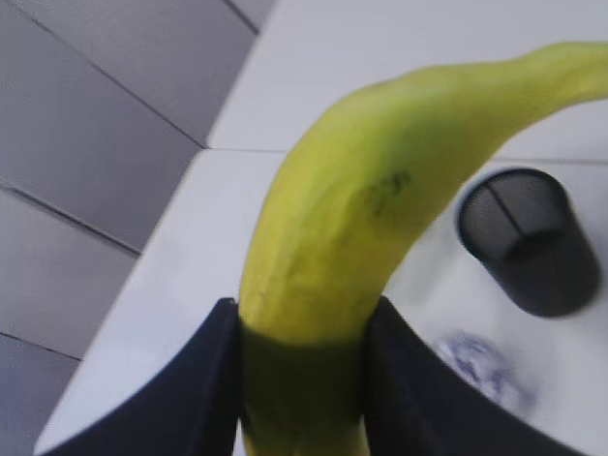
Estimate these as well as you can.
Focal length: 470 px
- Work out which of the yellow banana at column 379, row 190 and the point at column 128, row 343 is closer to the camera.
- It looks like the yellow banana at column 379, row 190 is nearer.
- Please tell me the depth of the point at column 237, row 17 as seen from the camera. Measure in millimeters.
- Depth: 1512 millimeters.
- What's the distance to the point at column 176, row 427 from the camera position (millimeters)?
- The camera is 68 millimeters from the point at column 176, row 427.
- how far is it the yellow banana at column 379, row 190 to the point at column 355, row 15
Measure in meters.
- 0.821 meters
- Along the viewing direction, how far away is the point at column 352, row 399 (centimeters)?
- It's about 10.1 centimeters away.
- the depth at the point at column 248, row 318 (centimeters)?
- Its depth is about 9.8 centimeters.
